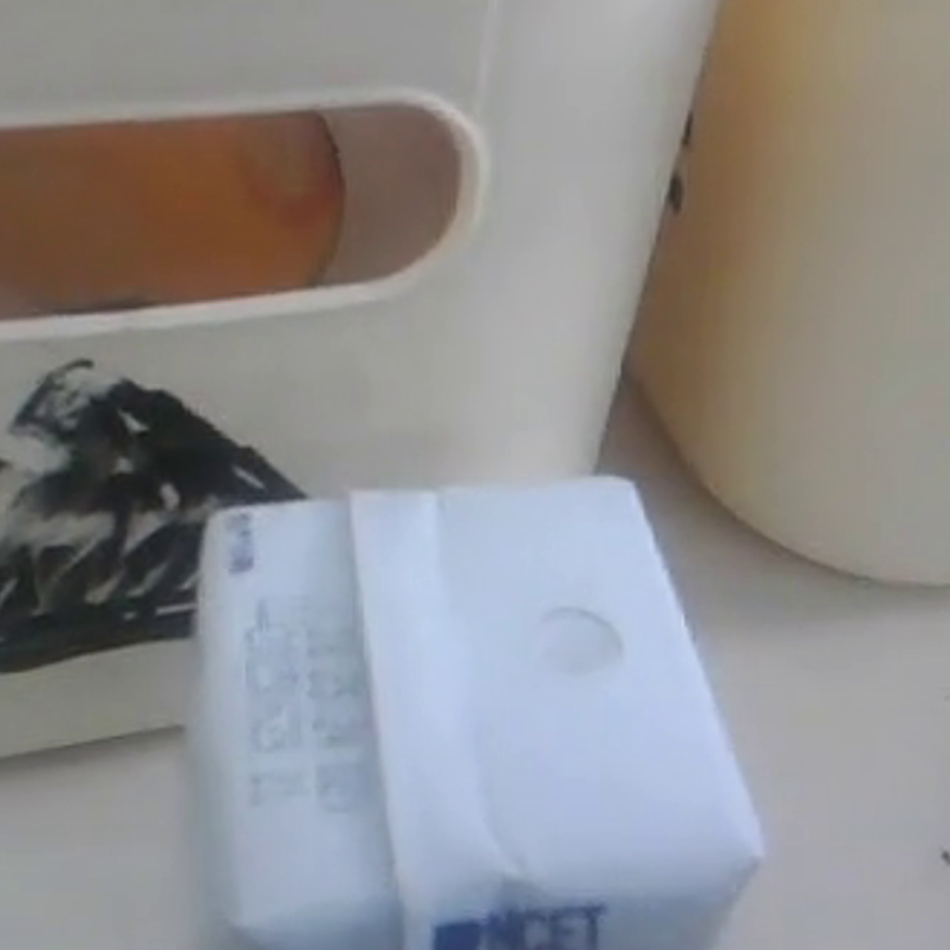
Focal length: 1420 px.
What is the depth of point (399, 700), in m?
0.117
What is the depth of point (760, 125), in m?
0.223
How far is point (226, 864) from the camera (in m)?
0.109
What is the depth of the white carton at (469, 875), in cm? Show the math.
Real size ≈ 4.2 cm
Opposite edges: (203, 887), (754, 864)
Size in the image = √((754 − 203)² + (887 − 864)²) = 551 px
Distance from the camera = focal length × real size ÷ size in the image = 1420 × 4.2 ÷ 551 = 10.8 cm
